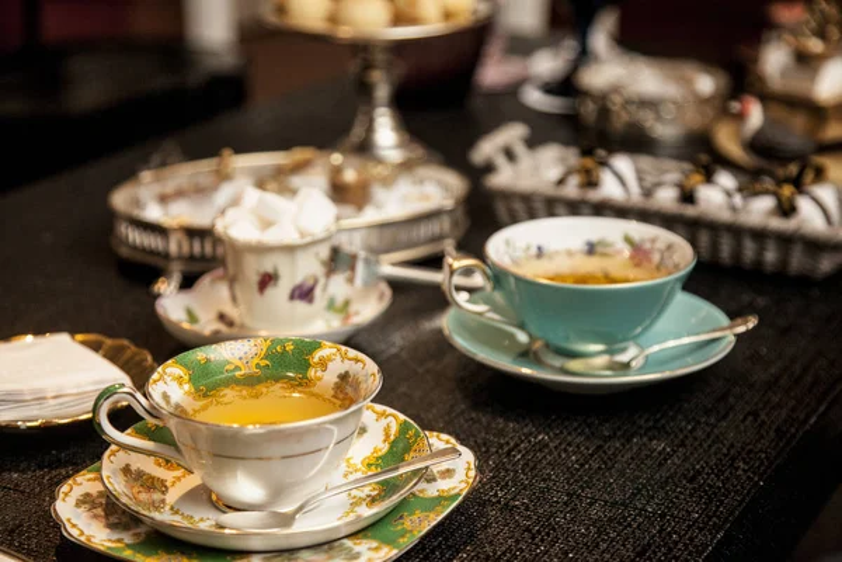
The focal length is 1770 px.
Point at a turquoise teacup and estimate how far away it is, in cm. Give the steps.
Location: (577, 301)
Edge pixels: (445, 281), (689, 273)
Apparent span = √((689 - 445)² + (281 - 273)²) = 244 px
Actual span ≈ 13.2 cm
Depth = focal length × actual span / apparent span = 1770 × 13.2 / 244 = 95.8 cm
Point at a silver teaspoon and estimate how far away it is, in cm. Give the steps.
Location: (312, 500)
Edge pixels: (222, 526), (458, 450)
Apparent span = √((458 - 222)² + (526 - 450)²) = 248 px
Actual span ≈ 10.7 cm
Depth = focal length × actual span / apparent span = 1770 × 10.7 / 248 = 76.4 cm
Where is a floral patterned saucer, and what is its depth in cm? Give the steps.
Location: (359, 545)
Edge pixels: (61, 524), (469, 491)
Apparent span = √((469 - 61)² + (524 - 491)²) = 409 px
Actual span ≈ 18.0 cm
Depth = focal length × actual span / apparent span = 1770 × 18.0 / 409 = 77.9 cm
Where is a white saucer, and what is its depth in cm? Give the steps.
Location: (316, 526)
Edge pixels: (117, 500), (423, 475)
Apparent span = √((423 - 117)² + (500 - 475)²) = 307 px
Actual span ≈ 13.7 cm
Depth = focal length × actual span / apparent span = 1770 × 13.7 / 307 = 79.0 cm
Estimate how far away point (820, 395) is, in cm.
97.8
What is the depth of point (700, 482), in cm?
86.7
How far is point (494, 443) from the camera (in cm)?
90.7
